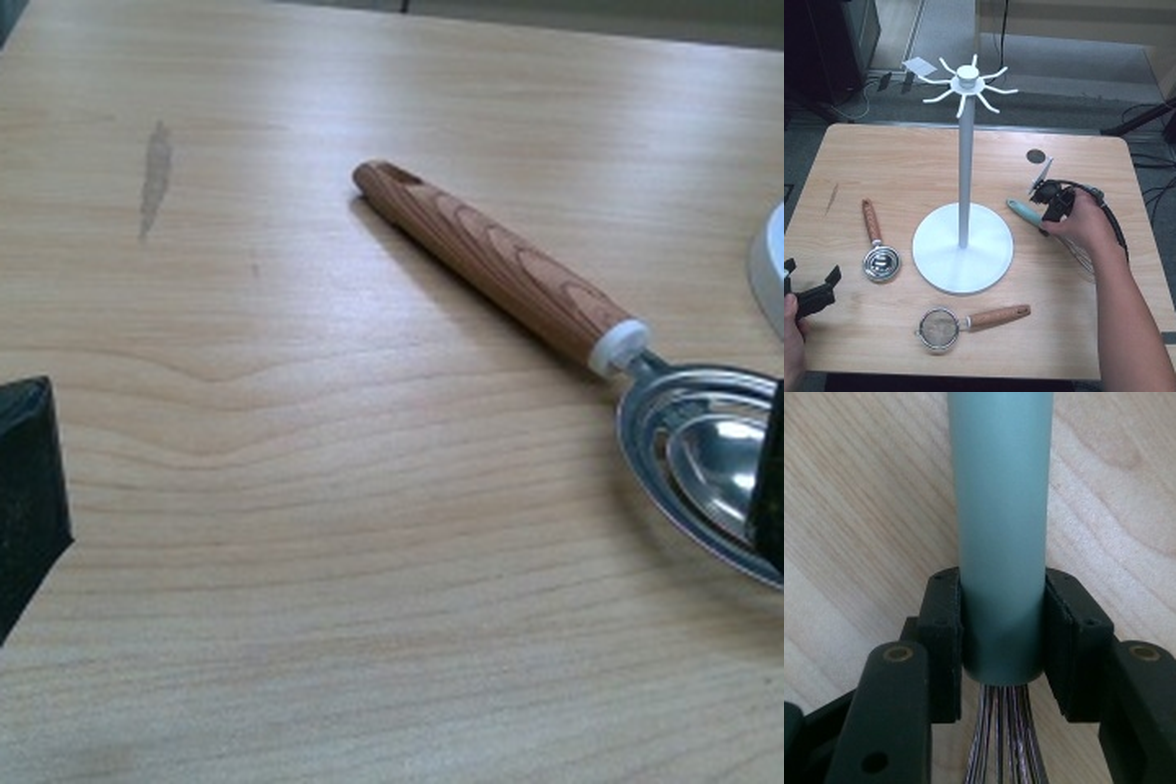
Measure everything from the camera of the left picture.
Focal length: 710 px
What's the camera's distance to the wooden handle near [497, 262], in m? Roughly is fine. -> 0.21 metres.
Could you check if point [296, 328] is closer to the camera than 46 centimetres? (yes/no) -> Yes.
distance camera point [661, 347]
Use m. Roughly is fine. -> 0.22 metres.
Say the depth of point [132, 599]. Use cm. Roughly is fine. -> 13 centimetres.
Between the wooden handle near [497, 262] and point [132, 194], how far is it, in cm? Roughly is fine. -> 13 centimetres.
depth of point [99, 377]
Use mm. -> 169 millimetres.
